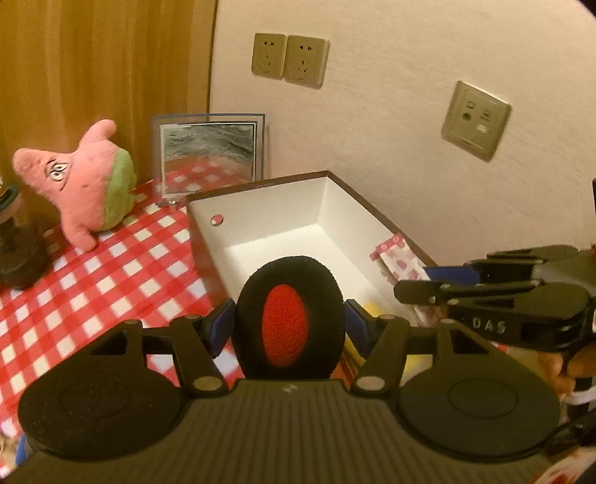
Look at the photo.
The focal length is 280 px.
**I'd like the distance from the camera to the spot at pixel <221, 47>.
Options: 1.109 metres | 0.337 metres | 0.501 metres | 0.746 metres**
0.501 metres

**I'd like the distance from the camera to the spot at pixel <481, 194>.
Options: 0.327 metres | 0.159 metres | 0.078 metres | 0.038 metres**
0.327 metres

**I'd like the distance from the camera to the spot at pixel <57, 257>.
Options: 0.173 metres | 0.365 metres**
0.365 metres

**I'd like the distance from the camera to the spot at pixel <193, 89>.
Options: 0.265 metres | 0.543 metres**
0.543 metres

**I'd like the distance from the camera to the spot at pixel <171, 409>.
Options: 0.012 metres | 0.019 metres | 0.030 metres | 0.048 metres**
0.048 metres

